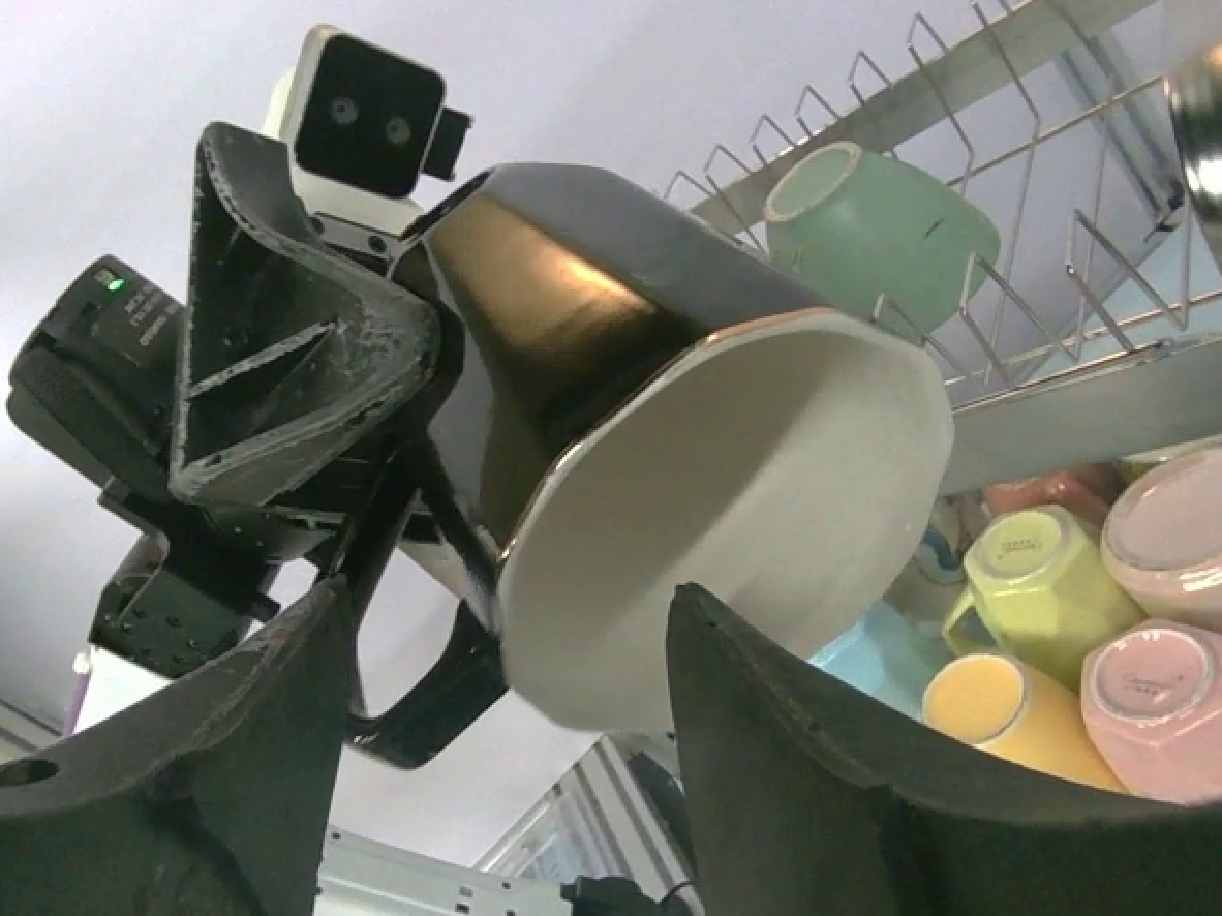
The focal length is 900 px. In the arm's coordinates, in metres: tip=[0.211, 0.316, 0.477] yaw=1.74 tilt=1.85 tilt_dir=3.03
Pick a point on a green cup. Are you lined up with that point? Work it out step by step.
Green cup: pixel (879, 232)
Where the gripper would land if it went straight down: (525, 612)
Error right in the image ≈ 0.107 m
Error up in the image ≈ 0.208 m
Image right, in the arm's axes = (cos(yaw), sin(yaw)) = (cos(1.74), sin(1.74)) = (-0.168, 0.986)
Image up, in the arm's axes = (-sin(yaw), cos(yaw)) = (-0.986, -0.168)
Move = error right × image right + error up × image up = 0.107 × (-0.168, 0.986) + 0.208 × (-0.986, -0.168) = (-0.223, 0.071) m
Goal = tip + move = (0.211, 0.316) + (-0.223, 0.071) = (-0.012, 0.387) m
Length of the move = √((-0.223)² + 0.071²) = 0.234 m
Lined up (within 0.02 m)? 0.234 ≥ 0.02, so no
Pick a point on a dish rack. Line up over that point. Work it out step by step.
Dish rack: pixel (1140, 381)
Where the gripper would land if it went straight down: (525, 612)
Error right in the image ≈ 0.115 m
Error up in the image ≈ 0.082 m
Image right, in the arm's axes = (cos(yaw), sin(yaw)) = (cos(1.74), sin(1.74)) = (-0.168, 0.986)
Image up, in the arm's axes = (-sin(yaw), cos(yaw)) = (-0.986, -0.168)
Move = error right × image right + error up × image up = 0.115 × (-0.168, 0.986) + 0.082 × (-0.986, -0.168) = (-0.100, 0.100) m
Goal = tip + move = (0.211, 0.316) + (-0.100, 0.100) = (0.111, 0.416) m
Length of the move = √((-0.100)² + 0.100²) = 0.141 m
Lined up before the move (within 0.02 m)? 0.141 ≥ 0.02, so no
